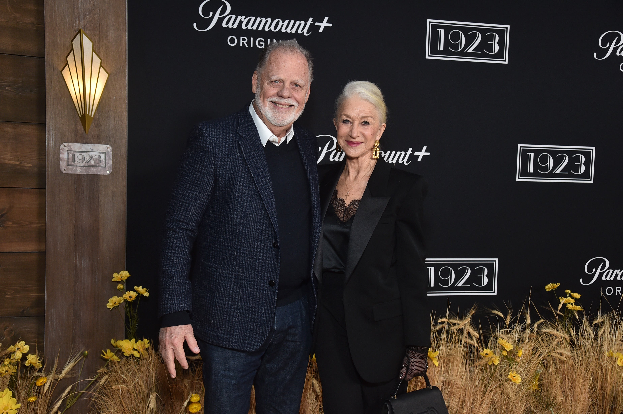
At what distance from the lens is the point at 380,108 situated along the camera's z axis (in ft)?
5.59

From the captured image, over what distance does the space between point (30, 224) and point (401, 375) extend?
88.0 inches

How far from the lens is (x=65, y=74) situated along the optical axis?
2.30 m

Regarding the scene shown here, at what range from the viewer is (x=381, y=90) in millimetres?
2740

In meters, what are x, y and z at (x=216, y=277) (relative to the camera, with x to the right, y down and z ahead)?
(-0.33, 0.25, 1.44)

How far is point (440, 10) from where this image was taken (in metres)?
2.72

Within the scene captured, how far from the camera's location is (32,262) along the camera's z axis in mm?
2447

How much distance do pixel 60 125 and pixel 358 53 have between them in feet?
5.99

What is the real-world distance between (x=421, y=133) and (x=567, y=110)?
107 cm

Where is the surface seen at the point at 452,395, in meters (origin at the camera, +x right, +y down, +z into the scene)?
(0.74, 0.99, 2.16)

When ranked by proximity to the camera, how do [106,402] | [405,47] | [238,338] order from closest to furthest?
[238,338]
[106,402]
[405,47]

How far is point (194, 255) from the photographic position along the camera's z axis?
8.53ft

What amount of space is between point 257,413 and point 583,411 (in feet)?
5.79

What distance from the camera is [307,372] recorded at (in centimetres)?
220

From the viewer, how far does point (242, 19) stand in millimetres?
2551

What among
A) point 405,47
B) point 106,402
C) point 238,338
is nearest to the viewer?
point 238,338

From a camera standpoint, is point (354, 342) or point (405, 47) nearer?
point (354, 342)

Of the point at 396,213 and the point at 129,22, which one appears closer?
the point at 396,213

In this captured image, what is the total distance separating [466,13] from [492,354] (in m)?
2.15

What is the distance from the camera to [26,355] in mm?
2402

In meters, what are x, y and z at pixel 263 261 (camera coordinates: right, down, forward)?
(-0.17, 0.19, 1.44)

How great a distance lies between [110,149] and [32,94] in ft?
1.86

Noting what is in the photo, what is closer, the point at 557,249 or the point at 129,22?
the point at 129,22
